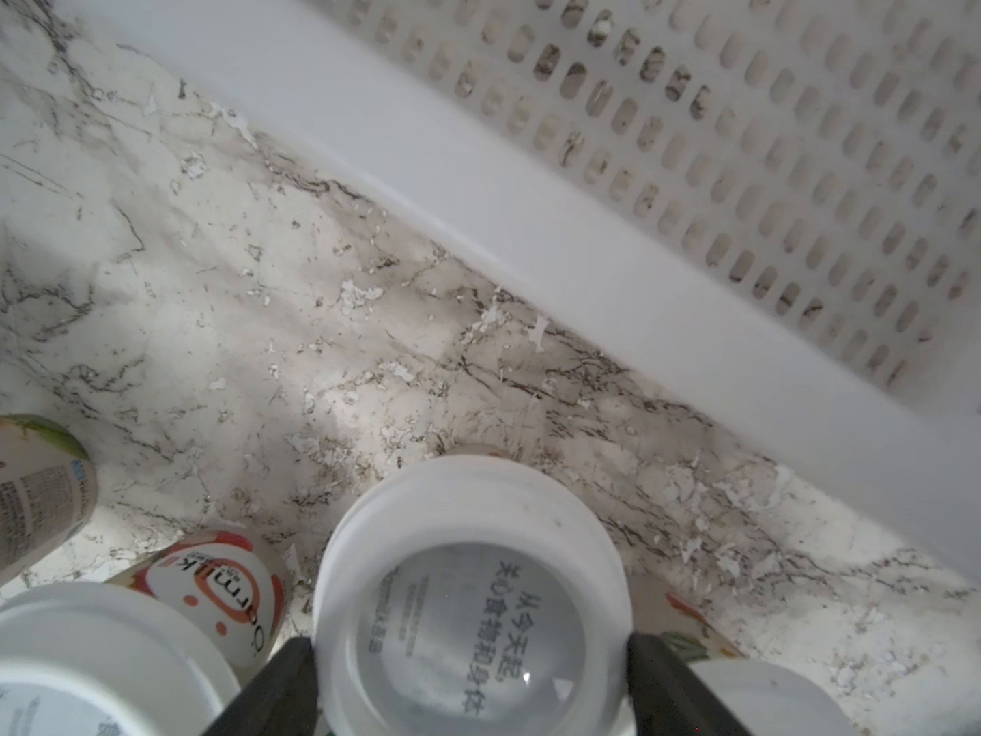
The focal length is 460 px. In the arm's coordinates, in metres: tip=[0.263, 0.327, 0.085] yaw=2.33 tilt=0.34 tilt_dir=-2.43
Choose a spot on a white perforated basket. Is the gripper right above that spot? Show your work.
White perforated basket: pixel (801, 194)
Going straight down, the gripper lands at: (463, 668)
Gap right in the image ≈ 0.110 m
Gap up in the image ≈ 0.108 m
Image right, in the arm's axes = (cos(yaw), sin(yaw)) = (cos(2.33), sin(2.33)) = (-0.688, 0.725)
Image up, in the arm's axes = (-sin(yaw), cos(yaw)) = (-0.725, -0.688)
Move = gap right * image right + gap up * image up = 0.110 * (-0.688, 0.725) + 0.108 * (-0.725, -0.688) = (-0.154, 0.005) m
Goal = tip + move = (0.263, 0.327) + (-0.154, 0.005) = (0.109, 0.332) m
Distance to move = sqrt((-0.154)^2 + 0.005^2) = 0.154 m
Lined up (within 0.02 m)? 0.154 >= 0.02, so no
